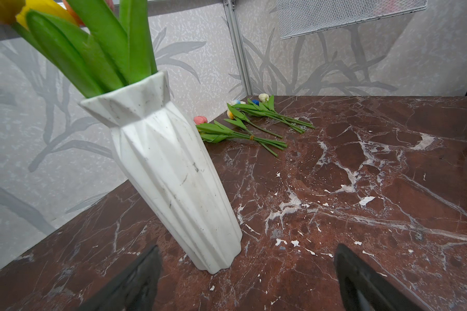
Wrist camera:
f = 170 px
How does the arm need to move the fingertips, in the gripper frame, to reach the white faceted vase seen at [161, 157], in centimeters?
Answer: 7.5 centimeters left; 1.7 centimeters up; 7.7 centimeters forward
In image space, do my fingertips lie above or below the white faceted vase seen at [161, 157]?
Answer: below
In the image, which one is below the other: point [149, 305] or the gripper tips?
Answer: point [149, 305]
